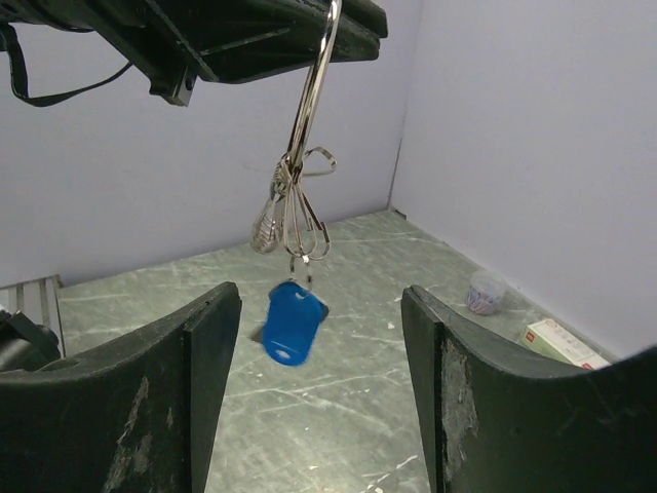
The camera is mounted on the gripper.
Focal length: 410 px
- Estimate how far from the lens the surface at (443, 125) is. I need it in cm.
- Approximately 84.2 cm.
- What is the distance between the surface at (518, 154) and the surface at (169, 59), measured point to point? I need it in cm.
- Approximately 67.8 cm.
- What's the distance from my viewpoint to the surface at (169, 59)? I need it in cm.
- Approximately 18.2 cm.
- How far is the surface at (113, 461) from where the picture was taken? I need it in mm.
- Approximately 68 mm.
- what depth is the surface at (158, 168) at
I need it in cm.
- Approximately 66.5 cm.
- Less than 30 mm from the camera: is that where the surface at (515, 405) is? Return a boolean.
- False
